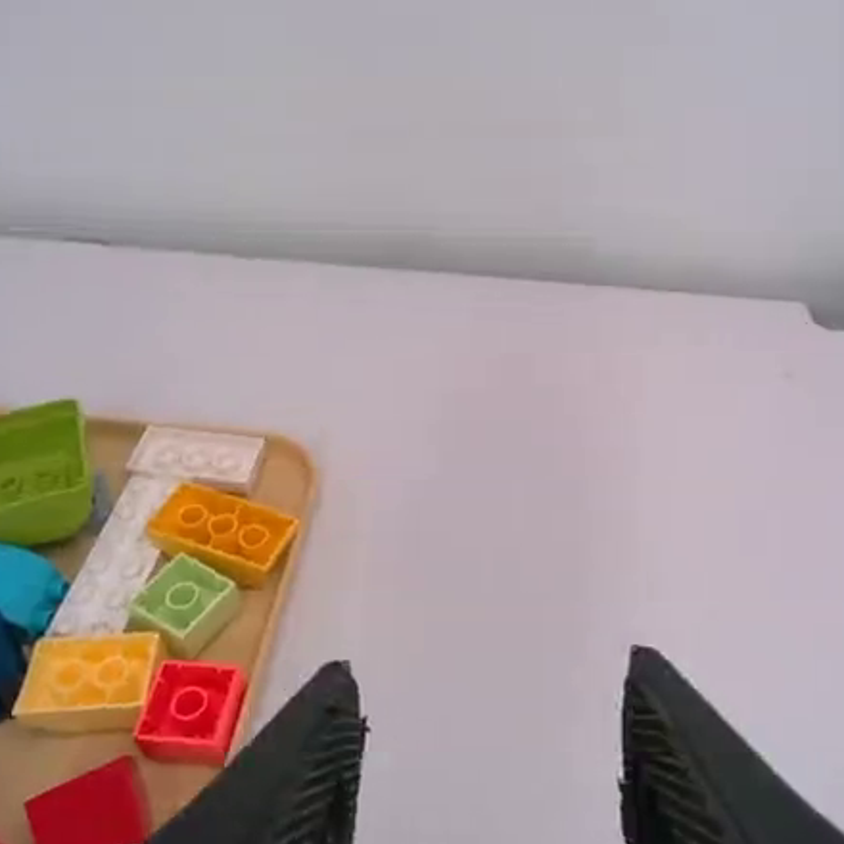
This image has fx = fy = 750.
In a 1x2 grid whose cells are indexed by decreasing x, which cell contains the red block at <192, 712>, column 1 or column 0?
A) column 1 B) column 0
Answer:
A)
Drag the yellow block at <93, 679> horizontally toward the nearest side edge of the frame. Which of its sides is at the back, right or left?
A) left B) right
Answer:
B)
